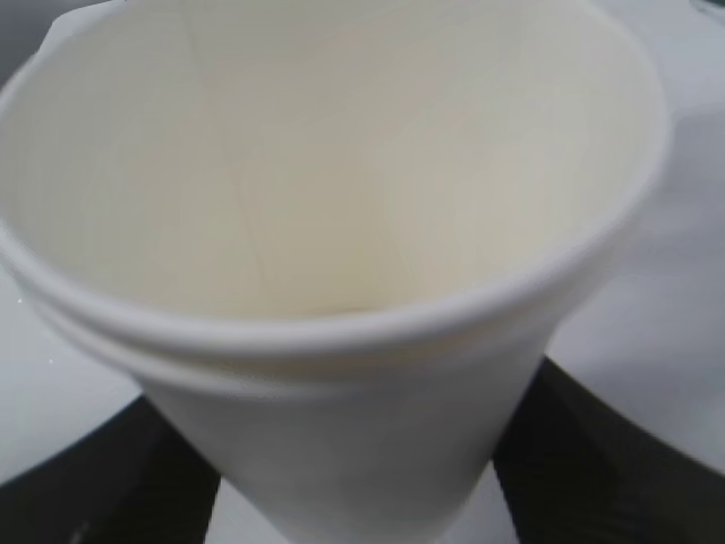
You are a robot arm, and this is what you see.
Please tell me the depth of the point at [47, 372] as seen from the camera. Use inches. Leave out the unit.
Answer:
9.3
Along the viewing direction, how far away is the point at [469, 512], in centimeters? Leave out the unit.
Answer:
16.3
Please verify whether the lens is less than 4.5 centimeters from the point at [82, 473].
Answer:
No.
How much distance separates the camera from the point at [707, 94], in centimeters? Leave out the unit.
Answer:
32.0
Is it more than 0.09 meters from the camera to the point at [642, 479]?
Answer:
No.
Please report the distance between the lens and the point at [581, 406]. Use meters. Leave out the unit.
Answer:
0.084
